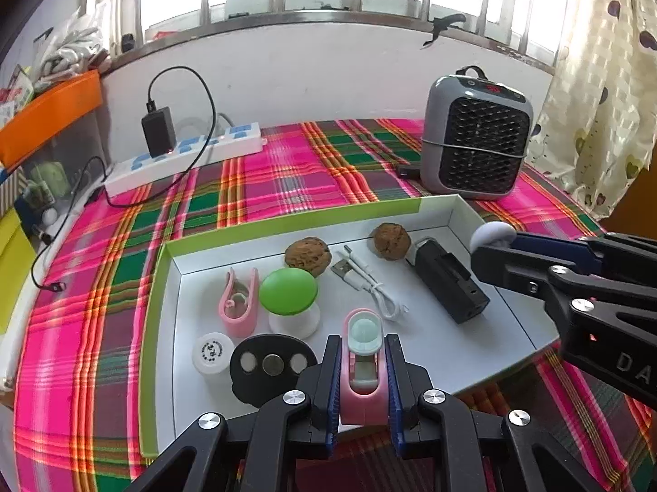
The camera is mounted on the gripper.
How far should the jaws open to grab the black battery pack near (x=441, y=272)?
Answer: 2.8 centimetres
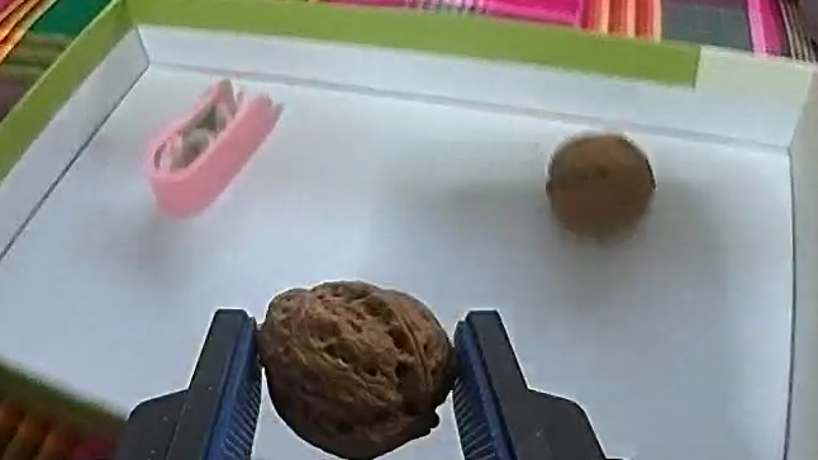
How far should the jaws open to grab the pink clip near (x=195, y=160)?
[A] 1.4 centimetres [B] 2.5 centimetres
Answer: [B] 2.5 centimetres
